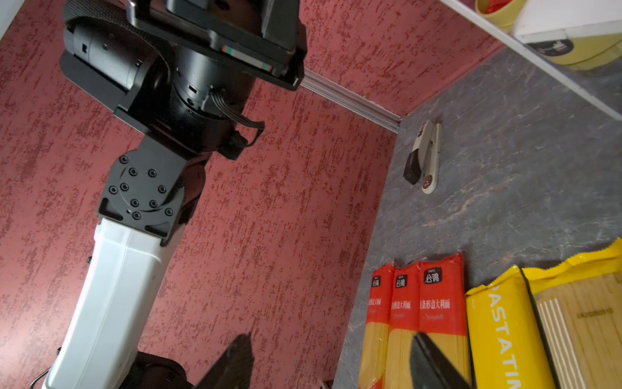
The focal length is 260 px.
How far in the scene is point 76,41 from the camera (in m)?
0.211

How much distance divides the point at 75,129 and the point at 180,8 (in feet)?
2.217

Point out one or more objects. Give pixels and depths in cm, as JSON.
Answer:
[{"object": "stapler", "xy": [423, 161], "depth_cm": 51.5}]

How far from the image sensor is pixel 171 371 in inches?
12.94

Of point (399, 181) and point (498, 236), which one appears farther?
point (399, 181)

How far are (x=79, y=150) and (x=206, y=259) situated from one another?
36.0cm

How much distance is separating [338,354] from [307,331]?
11.0cm

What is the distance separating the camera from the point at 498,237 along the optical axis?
34.0cm

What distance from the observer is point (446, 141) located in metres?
0.520

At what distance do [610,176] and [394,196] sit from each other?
0.412 metres

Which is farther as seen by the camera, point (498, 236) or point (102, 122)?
point (102, 122)

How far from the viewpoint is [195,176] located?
0.859ft

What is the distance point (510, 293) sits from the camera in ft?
0.919

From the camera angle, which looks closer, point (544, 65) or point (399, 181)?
point (544, 65)

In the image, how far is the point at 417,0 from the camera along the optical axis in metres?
0.457

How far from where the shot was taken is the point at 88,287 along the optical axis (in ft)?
0.779

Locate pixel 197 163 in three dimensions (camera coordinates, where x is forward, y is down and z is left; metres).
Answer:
(0.256, -0.027, 0.106)

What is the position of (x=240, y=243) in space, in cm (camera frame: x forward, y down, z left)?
(68.3, 11.8, 17.8)
